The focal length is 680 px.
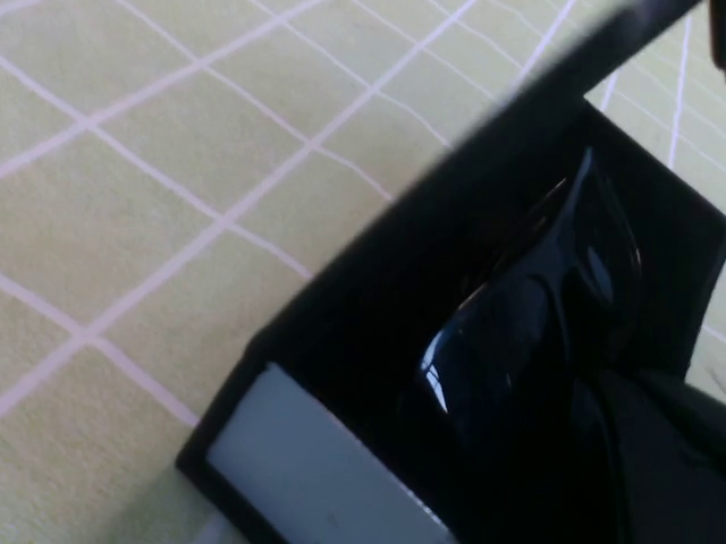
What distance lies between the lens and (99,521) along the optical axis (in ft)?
0.36

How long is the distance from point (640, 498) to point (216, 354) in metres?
0.09

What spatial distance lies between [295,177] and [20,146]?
0.217 feet

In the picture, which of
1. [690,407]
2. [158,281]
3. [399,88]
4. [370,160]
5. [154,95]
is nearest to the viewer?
[690,407]

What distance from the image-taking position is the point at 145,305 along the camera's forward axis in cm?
13.8

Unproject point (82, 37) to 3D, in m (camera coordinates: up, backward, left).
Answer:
(0.064, -0.181, 0.072)

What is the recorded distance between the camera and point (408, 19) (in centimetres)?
27.9

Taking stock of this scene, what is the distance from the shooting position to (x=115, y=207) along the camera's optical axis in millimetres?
150

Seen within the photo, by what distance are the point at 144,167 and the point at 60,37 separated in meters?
0.05

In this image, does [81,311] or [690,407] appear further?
[81,311]

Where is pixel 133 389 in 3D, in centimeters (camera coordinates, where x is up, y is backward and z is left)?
(-2.0, -12.5, 4.1)

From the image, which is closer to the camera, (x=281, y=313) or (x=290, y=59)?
(x=281, y=313)

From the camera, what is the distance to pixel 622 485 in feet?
0.27

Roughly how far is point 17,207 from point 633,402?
0.392 ft

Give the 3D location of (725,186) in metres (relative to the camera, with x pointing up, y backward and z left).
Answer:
(0.044, -0.322, -0.171)

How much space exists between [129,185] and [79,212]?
1.5cm

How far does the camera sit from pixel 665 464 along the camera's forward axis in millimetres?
84

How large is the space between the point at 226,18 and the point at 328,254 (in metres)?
0.10

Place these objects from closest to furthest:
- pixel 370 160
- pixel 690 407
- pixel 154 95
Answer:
pixel 690 407 < pixel 154 95 < pixel 370 160

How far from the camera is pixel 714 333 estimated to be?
23.3cm

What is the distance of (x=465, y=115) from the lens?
0.25 meters

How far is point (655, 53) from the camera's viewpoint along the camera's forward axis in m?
0.40
